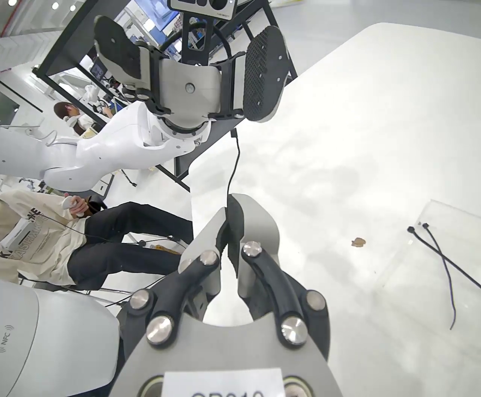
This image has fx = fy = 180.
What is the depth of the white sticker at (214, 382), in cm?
5.1
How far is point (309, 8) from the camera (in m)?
2.186
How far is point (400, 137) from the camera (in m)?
0.226
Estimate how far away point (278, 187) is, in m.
0.308
